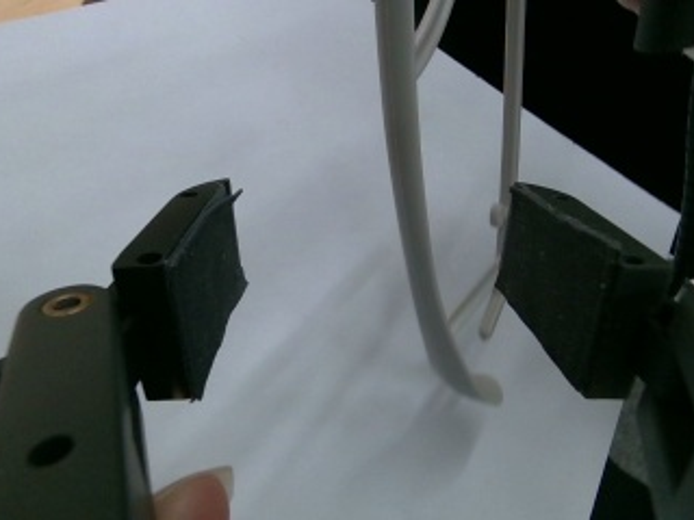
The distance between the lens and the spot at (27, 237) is 0.25m.
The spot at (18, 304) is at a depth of 0.23m.
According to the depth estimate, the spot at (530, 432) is 0.28m from the camera.
